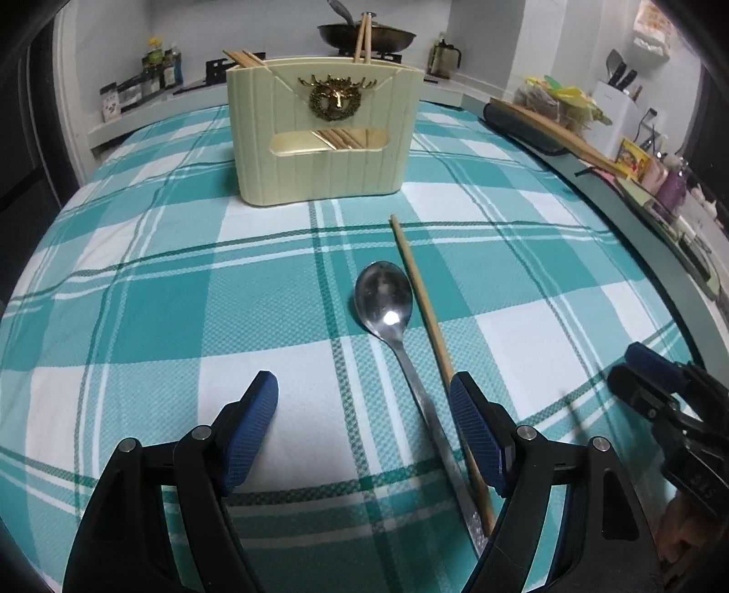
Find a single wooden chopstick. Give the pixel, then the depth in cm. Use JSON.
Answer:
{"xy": [421, 297], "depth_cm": 17.4}

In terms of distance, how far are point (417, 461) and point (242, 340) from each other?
112 millimetres

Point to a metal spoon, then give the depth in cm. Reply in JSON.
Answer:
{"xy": [385, 297], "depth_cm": 15.3}

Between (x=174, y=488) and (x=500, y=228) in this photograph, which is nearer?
(x=174, y=488)

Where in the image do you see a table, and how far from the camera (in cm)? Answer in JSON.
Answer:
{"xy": [151, 314], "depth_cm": 15.0}

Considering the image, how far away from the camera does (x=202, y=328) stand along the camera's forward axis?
150 mm

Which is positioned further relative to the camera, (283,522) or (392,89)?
(392,89)

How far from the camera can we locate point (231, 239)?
19.9 cm

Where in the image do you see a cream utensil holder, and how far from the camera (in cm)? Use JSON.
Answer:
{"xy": [321, 136], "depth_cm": 20.2}

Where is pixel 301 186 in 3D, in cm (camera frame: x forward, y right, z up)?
(22.5, -5.2, 9.9)

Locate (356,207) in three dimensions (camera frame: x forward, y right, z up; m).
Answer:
(0.238, -0.005, 0.083)

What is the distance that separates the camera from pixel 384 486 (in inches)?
4.23

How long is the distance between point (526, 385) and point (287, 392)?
0.139 metres

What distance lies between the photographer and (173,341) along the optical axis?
14.1 cm

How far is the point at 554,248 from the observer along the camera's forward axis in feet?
0.788

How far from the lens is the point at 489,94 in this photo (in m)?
0.714

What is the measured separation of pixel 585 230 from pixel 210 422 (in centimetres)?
44.3

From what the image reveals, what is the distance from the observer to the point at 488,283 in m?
0.196

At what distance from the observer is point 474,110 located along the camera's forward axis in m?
0.563

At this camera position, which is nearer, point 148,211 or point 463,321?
point 463,321

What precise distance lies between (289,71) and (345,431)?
22.6 centimetres
